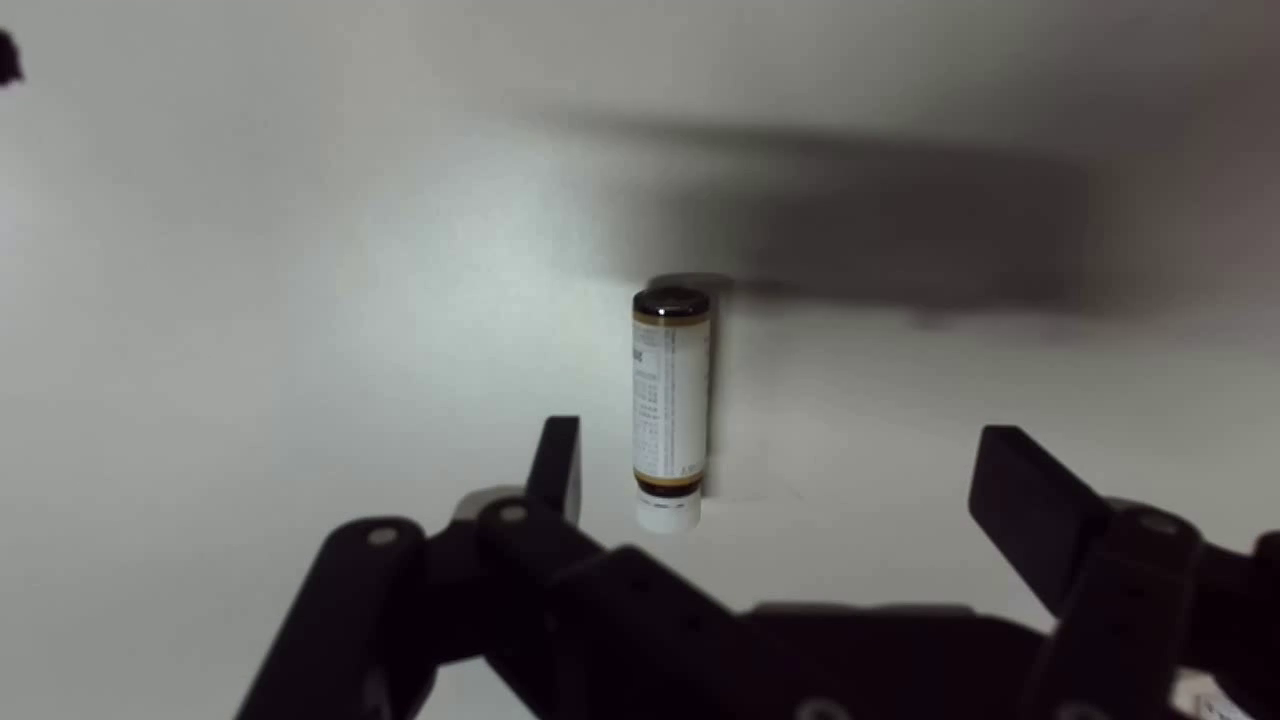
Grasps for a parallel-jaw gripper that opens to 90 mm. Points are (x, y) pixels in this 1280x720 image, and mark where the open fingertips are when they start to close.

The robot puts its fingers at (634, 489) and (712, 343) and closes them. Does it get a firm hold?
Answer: No

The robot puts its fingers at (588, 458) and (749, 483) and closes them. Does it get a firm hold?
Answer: Yes

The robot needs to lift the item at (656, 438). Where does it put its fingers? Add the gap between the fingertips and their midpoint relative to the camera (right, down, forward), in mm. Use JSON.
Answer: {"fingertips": [[602, 406], [738, 414]], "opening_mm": 46, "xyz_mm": [9, 16, 247]}

